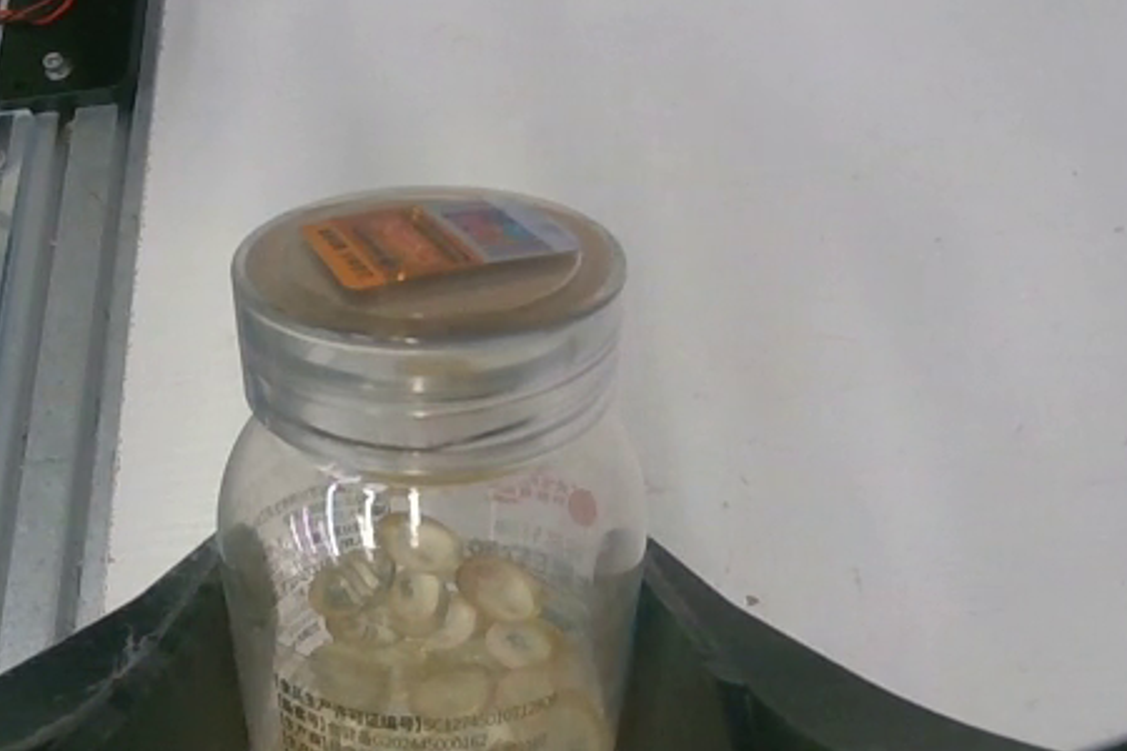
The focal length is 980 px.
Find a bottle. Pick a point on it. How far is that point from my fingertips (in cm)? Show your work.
Where the fingertips would meet: at (437, 548), depth ≈ 14.9 cm
Bottle: at (434, 486), depth ≈ 9.6 cm
Forward = object depth − fingertip depth = 9.6 − 14.9 = -5.3 cm
Right of the fingertips ≈ 0.0 cm
Down from the fingertips ≈ -1.2 cm
Straight-line distance = √(forward² + right² + down²) = √((-5.3)² + 0.0² + (-1.2)²) = 5.4 cm
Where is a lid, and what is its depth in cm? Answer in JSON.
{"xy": [424, 326], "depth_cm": 8.7}
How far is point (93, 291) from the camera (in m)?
0.42
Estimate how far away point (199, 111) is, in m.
0.45
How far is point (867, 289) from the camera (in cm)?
37.5
